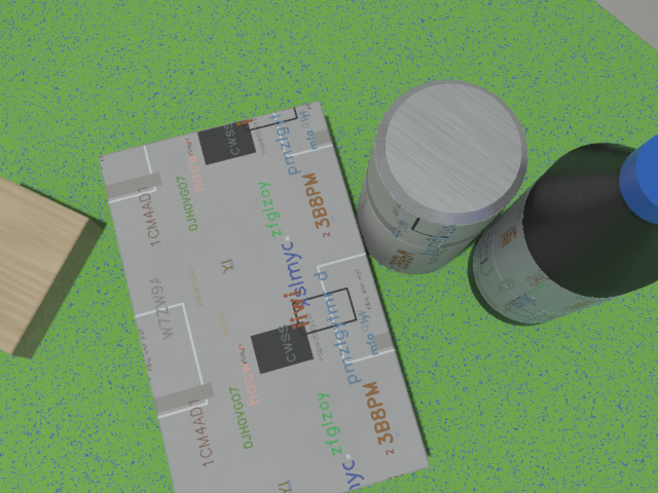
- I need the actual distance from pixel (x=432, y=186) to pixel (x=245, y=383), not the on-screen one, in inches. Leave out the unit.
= 6
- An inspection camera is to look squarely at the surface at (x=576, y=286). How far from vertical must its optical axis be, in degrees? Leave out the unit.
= 90
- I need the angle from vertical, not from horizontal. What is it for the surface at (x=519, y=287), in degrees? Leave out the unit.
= 0
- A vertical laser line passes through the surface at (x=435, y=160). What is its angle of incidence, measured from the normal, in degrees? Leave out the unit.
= 0
